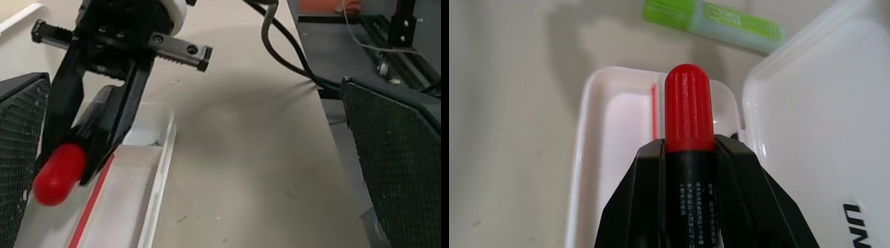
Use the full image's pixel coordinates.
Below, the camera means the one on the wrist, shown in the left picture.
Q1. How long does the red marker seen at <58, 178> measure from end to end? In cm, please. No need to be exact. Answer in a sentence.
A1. A ruler laid along the red marker seen at <58, 178> would read about 3 centimetres.

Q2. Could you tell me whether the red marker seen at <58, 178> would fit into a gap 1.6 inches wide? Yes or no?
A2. yes

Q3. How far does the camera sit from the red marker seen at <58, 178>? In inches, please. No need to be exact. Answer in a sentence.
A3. Along the camera's viewing axis, the red marker seen at <58, 178> is 8 inches out.

